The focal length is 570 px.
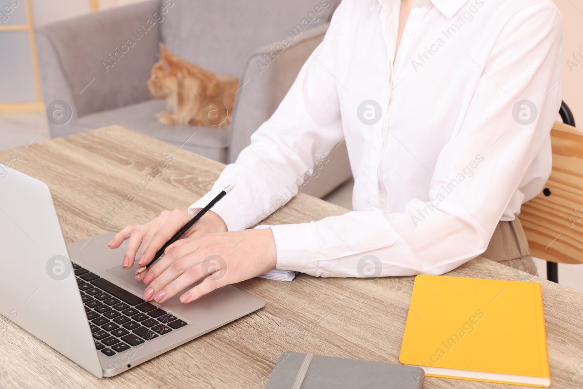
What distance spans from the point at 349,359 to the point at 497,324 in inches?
7.3

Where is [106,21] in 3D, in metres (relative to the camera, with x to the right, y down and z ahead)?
(-0.79, -0.74, 2.43)

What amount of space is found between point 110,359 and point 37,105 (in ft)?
11.9

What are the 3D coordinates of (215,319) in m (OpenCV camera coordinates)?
(-0.09, 0.15, 0.67)

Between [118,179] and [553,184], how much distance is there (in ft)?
2.61

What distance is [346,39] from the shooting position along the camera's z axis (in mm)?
1110

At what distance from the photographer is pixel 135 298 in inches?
27.7

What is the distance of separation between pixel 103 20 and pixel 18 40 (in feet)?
5.35

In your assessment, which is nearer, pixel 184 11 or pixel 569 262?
pixel 569 262

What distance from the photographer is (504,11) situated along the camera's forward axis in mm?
878

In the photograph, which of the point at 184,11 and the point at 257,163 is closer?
the point at 257,163

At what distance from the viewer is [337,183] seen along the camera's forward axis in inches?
96.6

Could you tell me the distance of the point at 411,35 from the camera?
39.0 inches

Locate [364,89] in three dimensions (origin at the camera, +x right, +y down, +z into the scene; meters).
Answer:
(0.13, -0.19, 1.05)

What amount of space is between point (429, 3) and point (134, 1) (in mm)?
3134

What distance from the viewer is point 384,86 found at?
102cm

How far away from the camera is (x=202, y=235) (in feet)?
2.64

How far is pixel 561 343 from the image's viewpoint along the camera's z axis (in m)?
0.63

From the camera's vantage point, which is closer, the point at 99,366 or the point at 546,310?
the point at 99,366

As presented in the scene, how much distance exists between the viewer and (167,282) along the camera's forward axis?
2.35ft

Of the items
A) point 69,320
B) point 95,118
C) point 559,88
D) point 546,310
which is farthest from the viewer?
point 95,118

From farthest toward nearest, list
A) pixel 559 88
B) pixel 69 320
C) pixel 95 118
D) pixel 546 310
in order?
pixel 95 118, pixel 559 88, pixel 546 310, pixel 69 320

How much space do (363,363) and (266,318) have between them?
140 millimetres
